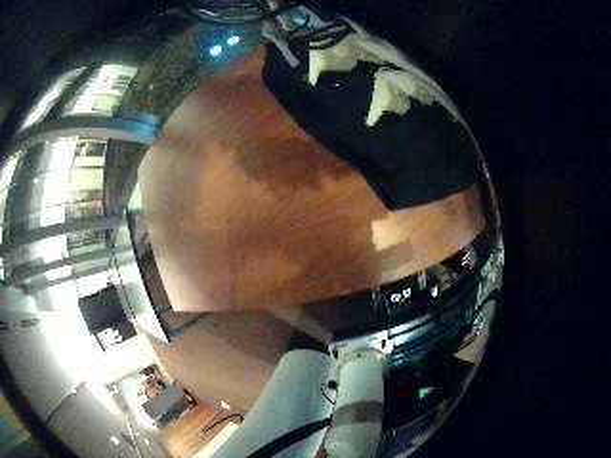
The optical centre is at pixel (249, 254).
Weighing pixel [358, 249] against pixel [270, 165] for camera distance, the nearer is pixel [358, 249].
The camera sees pixel [251, 176] at a depth of 22.2 cm.
Looking through the camera, pixel [151, 226] is about 43.7 cm away.
Seen from the camera, pixel [344, 352] lies at a depth of 22.3 cm.
The range offset of pixel [220, 378] beyond pixel [252, 384] is 38.0 cm.
